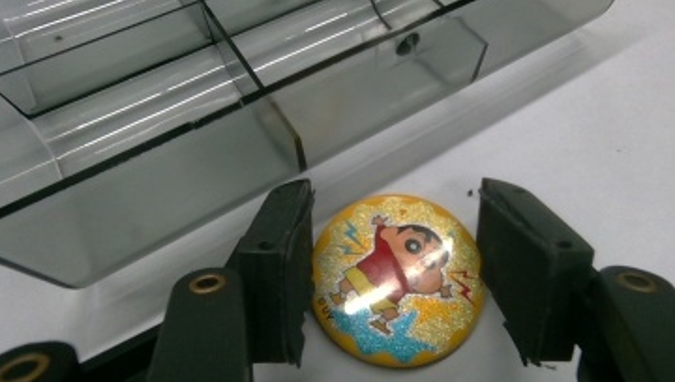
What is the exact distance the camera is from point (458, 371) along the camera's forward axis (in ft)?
0.306

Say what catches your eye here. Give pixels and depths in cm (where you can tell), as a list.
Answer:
- clear compartment box (190, 124)
- round cartoon badge (398, 279): 8.6 cm

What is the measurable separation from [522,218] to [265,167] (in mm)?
58

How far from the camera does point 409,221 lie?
0.092 meters

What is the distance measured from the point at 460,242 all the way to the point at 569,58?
0.316ft

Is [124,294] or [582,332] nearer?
[582,332]

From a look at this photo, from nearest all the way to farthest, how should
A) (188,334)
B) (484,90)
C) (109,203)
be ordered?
(188,334) < (109,203) < (484,90)

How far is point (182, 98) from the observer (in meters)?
0.133

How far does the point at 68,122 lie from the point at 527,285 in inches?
5.31

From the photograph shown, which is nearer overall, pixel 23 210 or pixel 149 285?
pixel 23 210

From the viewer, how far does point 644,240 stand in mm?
108

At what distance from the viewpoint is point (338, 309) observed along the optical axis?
85 mm

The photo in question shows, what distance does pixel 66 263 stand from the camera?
87 mm

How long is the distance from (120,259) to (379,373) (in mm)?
65

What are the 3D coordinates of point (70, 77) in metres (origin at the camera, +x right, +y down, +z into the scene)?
(-0.078, -0.033, 0.122)

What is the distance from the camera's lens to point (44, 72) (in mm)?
117

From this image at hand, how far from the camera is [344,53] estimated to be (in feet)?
0.268

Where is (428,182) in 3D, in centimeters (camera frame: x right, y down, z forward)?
(2.7, -0.2, 11.9)
